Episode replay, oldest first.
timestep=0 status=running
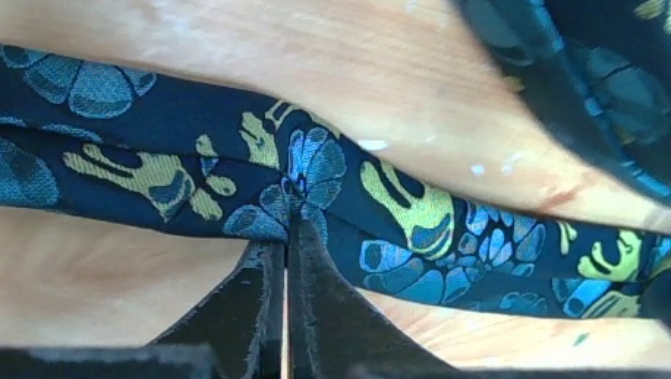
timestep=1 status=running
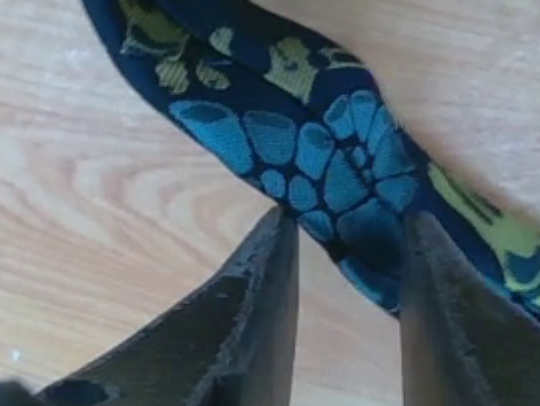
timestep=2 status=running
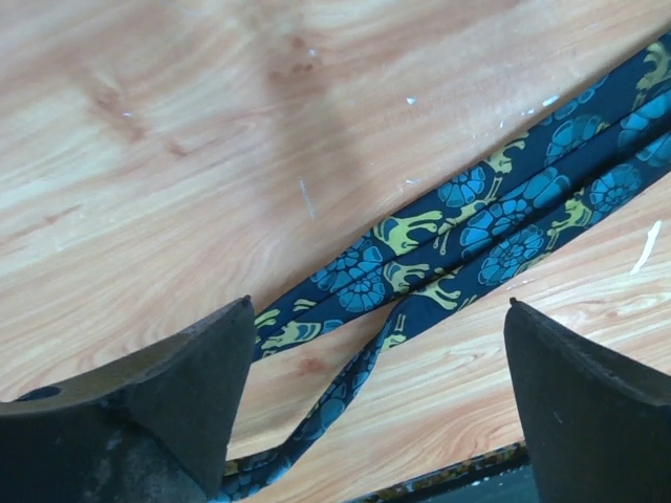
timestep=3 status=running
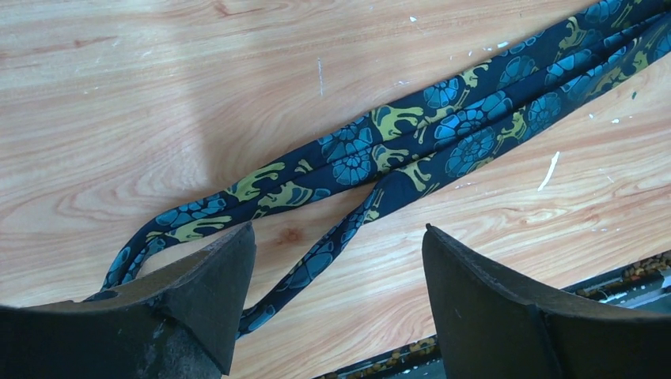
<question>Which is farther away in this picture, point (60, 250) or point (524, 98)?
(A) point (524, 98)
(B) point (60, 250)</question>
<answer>A</answer>
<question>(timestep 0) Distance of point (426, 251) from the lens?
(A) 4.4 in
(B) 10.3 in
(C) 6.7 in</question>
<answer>C</answer>
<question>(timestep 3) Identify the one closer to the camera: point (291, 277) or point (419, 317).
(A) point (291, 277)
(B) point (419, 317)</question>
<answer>A</answer>
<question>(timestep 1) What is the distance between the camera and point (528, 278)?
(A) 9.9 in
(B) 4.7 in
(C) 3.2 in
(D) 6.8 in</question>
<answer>D</answer>
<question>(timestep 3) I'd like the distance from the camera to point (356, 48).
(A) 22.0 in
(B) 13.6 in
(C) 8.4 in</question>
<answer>C</answer>
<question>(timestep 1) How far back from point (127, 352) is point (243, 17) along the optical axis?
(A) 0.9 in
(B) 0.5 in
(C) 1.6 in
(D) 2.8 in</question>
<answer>D</answer>
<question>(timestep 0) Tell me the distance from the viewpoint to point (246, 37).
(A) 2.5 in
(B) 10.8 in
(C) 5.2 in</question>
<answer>C</answer>
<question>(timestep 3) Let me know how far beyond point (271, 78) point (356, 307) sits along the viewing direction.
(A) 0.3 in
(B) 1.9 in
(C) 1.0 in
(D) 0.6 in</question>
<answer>B</answer>
